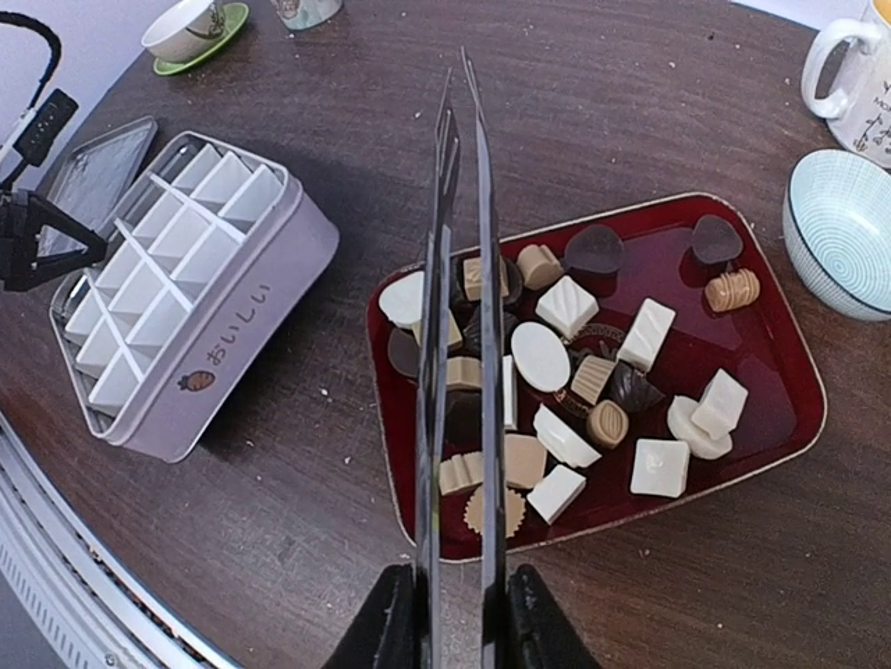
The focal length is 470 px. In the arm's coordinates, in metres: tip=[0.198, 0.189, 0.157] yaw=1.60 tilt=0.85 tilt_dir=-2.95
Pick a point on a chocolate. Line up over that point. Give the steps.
Chocolate: pixel (595, 250)
Going straight down, the gripper lands at: (459, 584)
Gap right in the image ≈ 0.059 m
Gap up in the image ≈ 0.158 m
Image right, in the arm's axes = (cos(yaw), sin(yaw)) = (cos(1.60), sin(1.60)) = (-0.029, 1.000)
Image up, in the arm's axes = (-sin(yaw), cos(yaw)) = (-1.000, -0.029)
Move = gap right * image right + gap up * image up = 0.059 * (-0.029, 1.000) + 0.158 * (-1.000, -0.029) = (-0.160, 0.054) m
New position = tip + move = (0.198, 0.189) + (-0.160, 0.054) = (0.038, 0.243) m
Length of the move = sqrt((-0.160)^2 + 0.054^2) = 0.169 m
Lined up already (within 0.02 m)? 0.169 >= 0.02, so no
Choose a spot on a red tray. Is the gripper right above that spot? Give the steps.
Red tray: pixel (756, 342)
Going straight down, the gripper lands at: (459, 584)
Gap right in the image ≈ 0.152 m
Gap up in the image ≈ 0.101 m
Image right, in the arm's axes = (cos(yaw), sin(yaw)) = (cos(1.60), sin(1.60)) = (-0.029, 1.000)
Image up, in the arm's axes = (-sin(yaw), cos(yaw)) = (-1.000, -0.029)
Move = gap right * image right + gap up * image up = 0.152 * (-0.029, 1.000) + 0.101 * (-1.000, -0.029) = (-0.105, 0.149) m
New position = tip + move = (0.198, 0.189) + (-0.105, 0.149) = (0.093, 0.338) m
Length of the move = sqrt((-0.105)^2 + 0.149^2) = 0.182 m
Lined up (within 0.02 m)? 0.182 >= 0.02, so no
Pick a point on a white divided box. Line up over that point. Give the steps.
White divided box: pixel (177, 229)
Going straight down, the gripper lands at: (459, 584)
Gap right in the image ≈ -0.195 m
Gap up in the image ≈ 0.184 m
Image right, in the arm's axes = (cos(yaw), sin(yaw)) = (cos(1.60), sin(1.60)) = (-0.029, 1.000)
Image up, in the arm's axes = (-sin(yaw), cos(yaw)) = (-1.000, -0.029)
Move = gap right * image right + gap up * image up = -0.195 * (-0.029, 1.000) + 0.184 * (-1.000, -0.029) = (-0.178, -0.200) m
New position = tip + move = (0.198, 0.189) + (-0.178, -0.200) = (0.020, -0.011) m
Length of the move = sqrt((-0.178)^2 + (-0.200)^2) = 0.268 m
Lined up already (within 0.02 m)? 0.268 >= 0.02, so no
